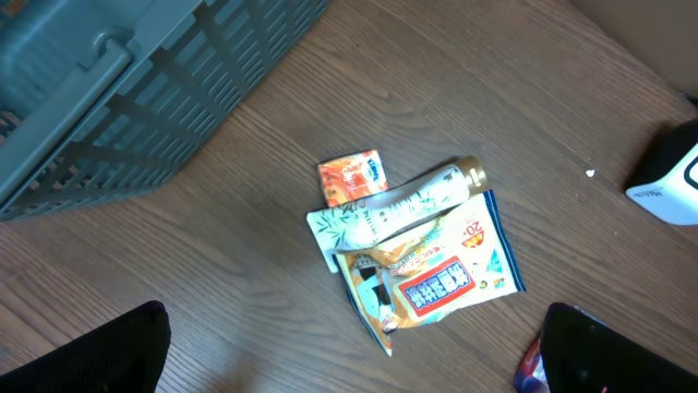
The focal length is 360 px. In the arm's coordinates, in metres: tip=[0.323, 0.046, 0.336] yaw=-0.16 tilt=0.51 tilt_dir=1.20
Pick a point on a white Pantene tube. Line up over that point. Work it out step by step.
White Pantene tube: at (357, 224)
Going straight down, the gripper lands at: (317, 236)
Offset right in the picture ≈ 0.045 m
Offset up in the picture ≈ 0.015 m
Picture right, in the arm's axes = (cos(yaw), sin(yaw)) = (cos(-0.16), sin(-0.16)) = (0.987, -0.159)
Picture up, in the arm's axes = (-sin(yaw), cos(yaw)) = (0.159, 0.987)
Move = offset right · picture right + offset up · picture up = 0.045 · (0.987, -0.159) + 0.015 · (0.159, 0.987) = (0.047, 0.008) m
Target = tip + move = (0.323, 0.046) + (0.047, 0.008) = (0.370, 0.054) m
Length of the move = √(0.047² + 0.008²) = 0.048 m
Lined up before the move (within 0.02 m)? 0.048 ≥ 0.02, so no
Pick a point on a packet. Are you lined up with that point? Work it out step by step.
Packet: at (442, 268)
Going straight down, the gripper lands at: (317, 236)
Offset right in the picture ≈ 0.147 m
Offset up in the picture ≈ -0.036 m
Picture right, in the arm's axes = (cos(yaw), sin(yaw)) = (cos(-0.16), sin(-0.16)) = (0.987, -0.159)
Picture up, in the arm's axes = (-sin(yaw), cos(yaw)) = (0.159, 0.987)
Move = offset right · picture right + offset up · picture up = 0.147 · (0.987, -0.159) + (-0.036) · (0.159, 0.987) = (0.139, -0.059) m
Target = tip + move = (0.323, 0.046) + (0.139, -0.059) = (0.462, -0.013) m
Length of the move = √(0.139² + (-0.059)²) = 0.151 m
Lined up (within 0.02 m)? 0.151 ≥ 0.02, so no
